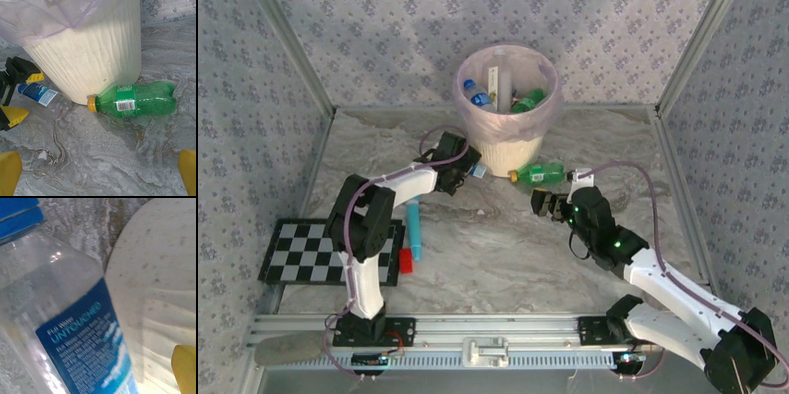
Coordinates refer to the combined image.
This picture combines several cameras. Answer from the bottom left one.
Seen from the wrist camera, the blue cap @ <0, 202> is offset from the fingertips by 0.03 m to the left.
